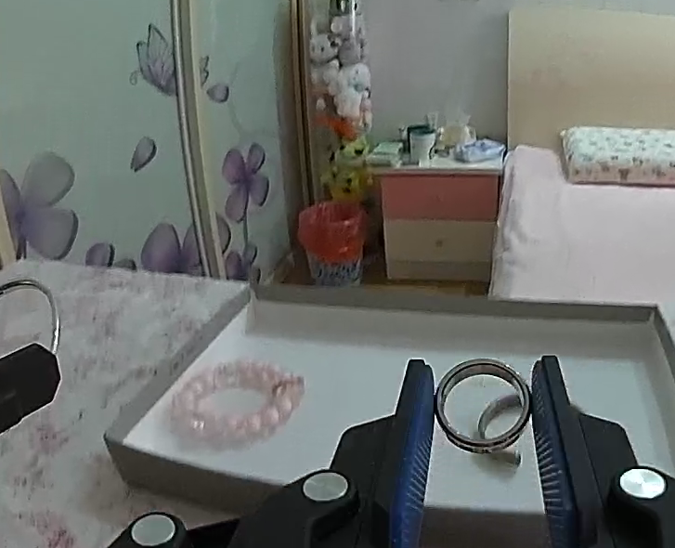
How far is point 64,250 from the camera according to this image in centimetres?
122.3

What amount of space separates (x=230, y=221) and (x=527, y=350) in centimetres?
162.2

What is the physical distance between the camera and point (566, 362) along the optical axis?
0.376 m

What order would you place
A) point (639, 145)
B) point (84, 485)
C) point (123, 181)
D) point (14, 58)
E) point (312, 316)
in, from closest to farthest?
point (84, 485) < point (312, 316) < point (14, 58) < point (123, 181) < point (639, 145)

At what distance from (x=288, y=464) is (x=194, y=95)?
1501mm

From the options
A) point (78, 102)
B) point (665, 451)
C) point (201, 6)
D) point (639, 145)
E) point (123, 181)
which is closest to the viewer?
point (665, 451)

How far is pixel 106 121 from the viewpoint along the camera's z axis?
1.325m

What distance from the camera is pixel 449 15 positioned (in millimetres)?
2082

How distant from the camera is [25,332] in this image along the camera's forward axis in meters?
0.501

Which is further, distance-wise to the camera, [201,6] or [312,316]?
[201,6]

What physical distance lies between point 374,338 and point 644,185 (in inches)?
60.40

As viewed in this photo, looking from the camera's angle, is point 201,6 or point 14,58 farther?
point 201,6

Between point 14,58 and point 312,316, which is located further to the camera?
point 14,58

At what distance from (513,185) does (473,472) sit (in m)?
1.583

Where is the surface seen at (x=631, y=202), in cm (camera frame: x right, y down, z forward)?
(84.4, -20.5, 149.1)

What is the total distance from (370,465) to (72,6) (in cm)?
137.9

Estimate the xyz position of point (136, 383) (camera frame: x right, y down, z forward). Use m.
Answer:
(-0.156, 0.082, 0.413)

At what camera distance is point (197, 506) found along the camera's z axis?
0.295m

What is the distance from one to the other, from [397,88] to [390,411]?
2.096m

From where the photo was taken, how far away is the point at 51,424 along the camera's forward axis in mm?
370

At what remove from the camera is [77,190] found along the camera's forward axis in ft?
4.108

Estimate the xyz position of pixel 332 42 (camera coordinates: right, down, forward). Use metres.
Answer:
(-0.047, -0.875, 2.073)

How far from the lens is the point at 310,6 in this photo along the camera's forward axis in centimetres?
214.3
